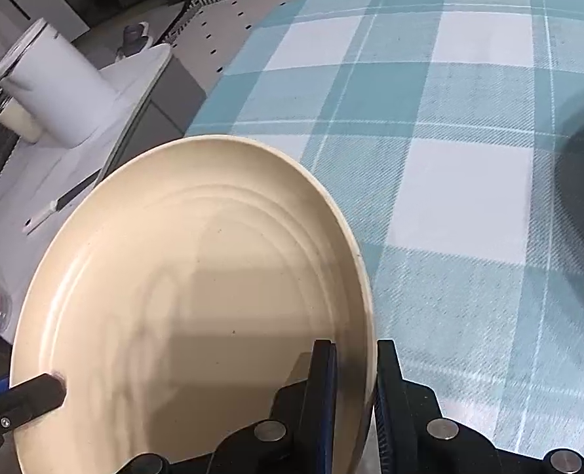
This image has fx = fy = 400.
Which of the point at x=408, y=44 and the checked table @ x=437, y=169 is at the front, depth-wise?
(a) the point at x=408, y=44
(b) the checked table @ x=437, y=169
b
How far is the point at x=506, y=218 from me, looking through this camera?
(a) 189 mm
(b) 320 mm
a
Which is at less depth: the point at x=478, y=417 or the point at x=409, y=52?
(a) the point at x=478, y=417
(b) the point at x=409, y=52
a
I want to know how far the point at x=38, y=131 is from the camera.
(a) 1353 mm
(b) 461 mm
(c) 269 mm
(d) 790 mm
d
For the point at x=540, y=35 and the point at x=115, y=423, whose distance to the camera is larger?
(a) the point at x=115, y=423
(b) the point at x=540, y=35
b
